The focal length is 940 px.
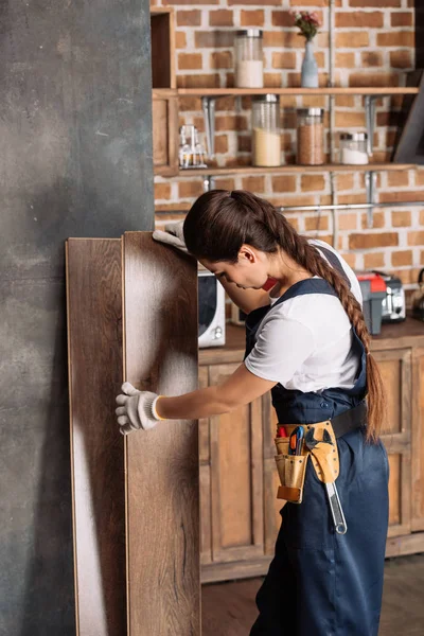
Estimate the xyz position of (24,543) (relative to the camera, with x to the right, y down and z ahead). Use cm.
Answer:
(-49, 59, 244)

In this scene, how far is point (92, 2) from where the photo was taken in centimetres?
228

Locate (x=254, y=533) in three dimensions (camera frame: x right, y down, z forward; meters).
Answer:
(0.16, 0.82, 3.57)

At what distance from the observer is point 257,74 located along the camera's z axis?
364 cm

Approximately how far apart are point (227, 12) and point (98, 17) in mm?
1608

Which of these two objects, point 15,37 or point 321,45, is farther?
point 321,45

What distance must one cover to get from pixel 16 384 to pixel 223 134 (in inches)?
71.9

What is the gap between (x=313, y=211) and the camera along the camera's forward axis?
158 inches

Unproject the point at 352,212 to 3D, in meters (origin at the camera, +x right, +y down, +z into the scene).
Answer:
(0.61, -0.46, 4.07)

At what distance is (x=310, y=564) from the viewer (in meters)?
2.20

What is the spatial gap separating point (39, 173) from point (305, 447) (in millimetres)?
928

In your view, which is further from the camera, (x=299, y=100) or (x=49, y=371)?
(x=299, y=100)

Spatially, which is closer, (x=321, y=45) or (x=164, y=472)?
(x=164, y=472)

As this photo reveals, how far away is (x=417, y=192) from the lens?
4.16m

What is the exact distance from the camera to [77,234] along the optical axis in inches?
93.0

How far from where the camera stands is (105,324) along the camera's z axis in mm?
2426

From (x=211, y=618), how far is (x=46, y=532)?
1070 mm

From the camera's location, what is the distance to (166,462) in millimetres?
2420

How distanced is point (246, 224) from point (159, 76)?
64.8 inches

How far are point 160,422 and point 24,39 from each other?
1000mm

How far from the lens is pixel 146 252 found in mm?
2330
